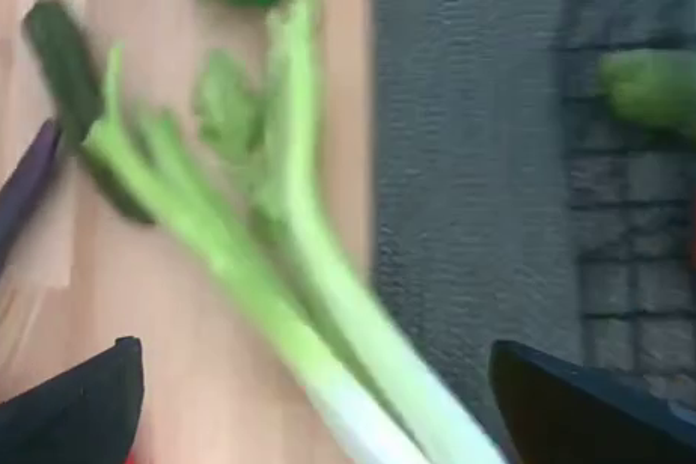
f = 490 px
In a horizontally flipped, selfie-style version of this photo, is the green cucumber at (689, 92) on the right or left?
Left.
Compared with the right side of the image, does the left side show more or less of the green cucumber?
Less.
